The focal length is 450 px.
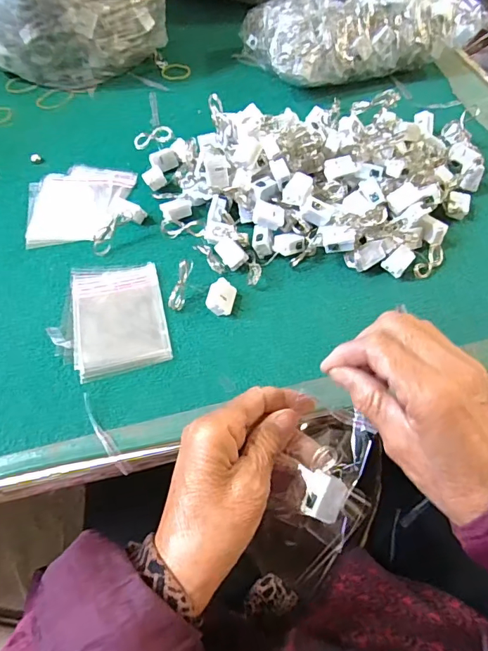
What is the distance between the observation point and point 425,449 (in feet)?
0.765

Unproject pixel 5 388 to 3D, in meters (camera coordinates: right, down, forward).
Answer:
(-0.177, 0.047, 0.341)

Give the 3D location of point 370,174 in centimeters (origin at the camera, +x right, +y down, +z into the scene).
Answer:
(11.8, -14.1, 41.3)

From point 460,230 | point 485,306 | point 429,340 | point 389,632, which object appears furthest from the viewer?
point 460,230

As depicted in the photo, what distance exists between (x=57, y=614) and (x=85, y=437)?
11.1cm

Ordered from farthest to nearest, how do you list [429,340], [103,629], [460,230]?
1. [460,230]
2. [429,340]
3. [103,629]

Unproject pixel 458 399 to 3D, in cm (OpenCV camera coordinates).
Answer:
(10.7, 3.7, 22.3)

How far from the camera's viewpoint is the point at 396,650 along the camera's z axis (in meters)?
0.327

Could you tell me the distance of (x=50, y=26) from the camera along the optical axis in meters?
0.505

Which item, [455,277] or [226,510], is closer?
[226,510]

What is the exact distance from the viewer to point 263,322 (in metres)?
0.372

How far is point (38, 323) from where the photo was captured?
1.211 ft

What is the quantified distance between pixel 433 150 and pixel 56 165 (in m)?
0.395

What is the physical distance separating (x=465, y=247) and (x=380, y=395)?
23.1 centimetres

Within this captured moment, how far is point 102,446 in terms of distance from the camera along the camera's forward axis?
31.4 centimetres

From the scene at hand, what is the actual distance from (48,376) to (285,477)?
191 mm

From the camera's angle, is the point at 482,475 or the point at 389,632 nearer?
the point at 482,475

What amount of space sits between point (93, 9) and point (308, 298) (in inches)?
16.62

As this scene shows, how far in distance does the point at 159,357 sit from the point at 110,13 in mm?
435

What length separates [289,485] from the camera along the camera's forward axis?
28.7cm

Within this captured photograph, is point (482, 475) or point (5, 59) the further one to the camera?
point (5, 59)

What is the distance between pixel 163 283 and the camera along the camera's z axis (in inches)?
15.41

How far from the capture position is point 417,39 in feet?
1.773
